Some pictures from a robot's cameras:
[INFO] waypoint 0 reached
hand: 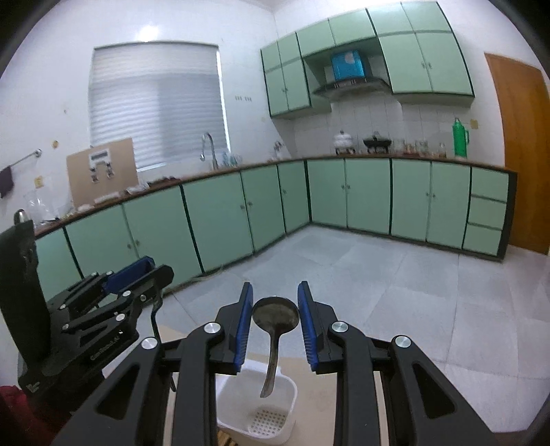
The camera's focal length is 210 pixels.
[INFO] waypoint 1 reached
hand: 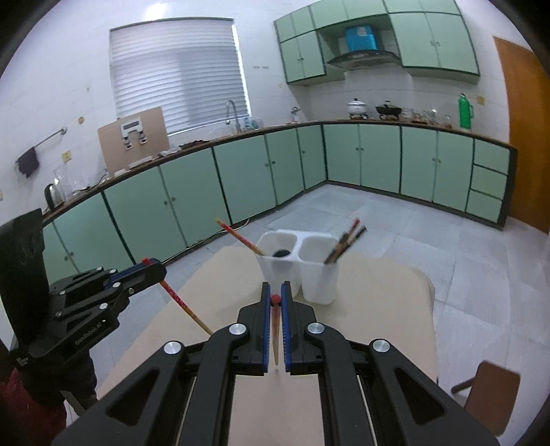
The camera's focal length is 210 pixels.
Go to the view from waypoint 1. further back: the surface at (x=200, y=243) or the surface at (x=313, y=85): the surface at (x=313, y=85)
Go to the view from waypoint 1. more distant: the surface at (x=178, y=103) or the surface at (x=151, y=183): the surface at (x=178, y=103)
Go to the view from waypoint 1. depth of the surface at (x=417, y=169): 158cm
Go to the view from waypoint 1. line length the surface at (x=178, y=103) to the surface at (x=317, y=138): 154cm
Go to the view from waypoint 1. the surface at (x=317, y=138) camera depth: 220cm
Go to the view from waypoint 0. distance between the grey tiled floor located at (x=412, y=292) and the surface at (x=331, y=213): 130cm
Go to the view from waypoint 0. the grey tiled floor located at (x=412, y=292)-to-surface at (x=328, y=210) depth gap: 115cm
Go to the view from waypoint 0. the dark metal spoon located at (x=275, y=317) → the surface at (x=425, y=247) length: 193cm
